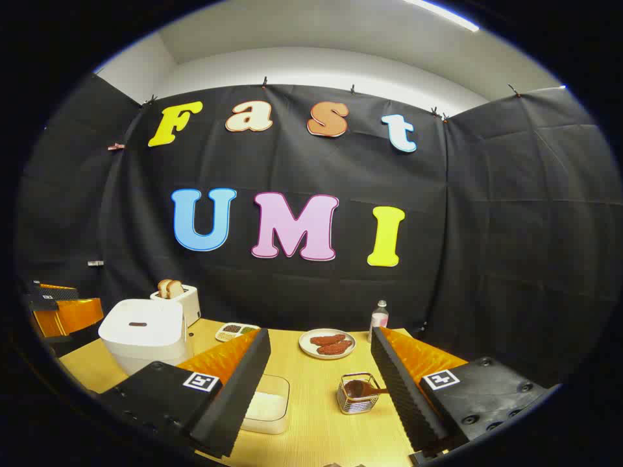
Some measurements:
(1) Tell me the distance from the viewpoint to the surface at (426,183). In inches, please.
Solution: ~38 in.
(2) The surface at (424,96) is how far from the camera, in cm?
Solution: ~107 cm.
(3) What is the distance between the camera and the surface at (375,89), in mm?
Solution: ~1000 mm.
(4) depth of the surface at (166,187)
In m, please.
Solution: ~0.76 m.
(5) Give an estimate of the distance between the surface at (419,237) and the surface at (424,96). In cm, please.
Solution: ~126 cm.
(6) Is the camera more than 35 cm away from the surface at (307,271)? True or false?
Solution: True.
